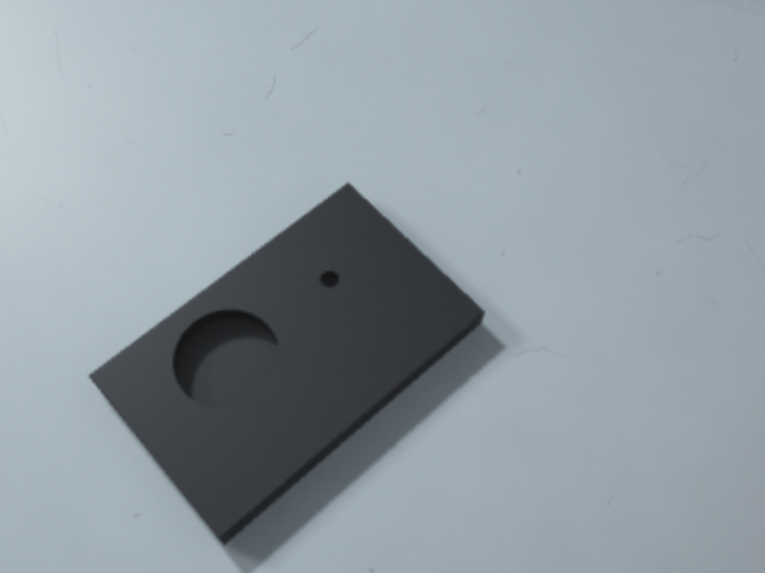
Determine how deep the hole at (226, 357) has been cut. 0.3 in
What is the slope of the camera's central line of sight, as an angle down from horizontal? 63°
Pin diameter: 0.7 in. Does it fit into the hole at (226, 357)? yes
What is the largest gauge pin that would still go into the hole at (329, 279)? 0.2 in
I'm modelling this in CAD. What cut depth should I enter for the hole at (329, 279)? 0.2 in
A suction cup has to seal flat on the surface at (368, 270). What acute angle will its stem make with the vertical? 0°
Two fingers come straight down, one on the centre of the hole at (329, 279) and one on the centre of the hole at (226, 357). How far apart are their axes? 1.6 in
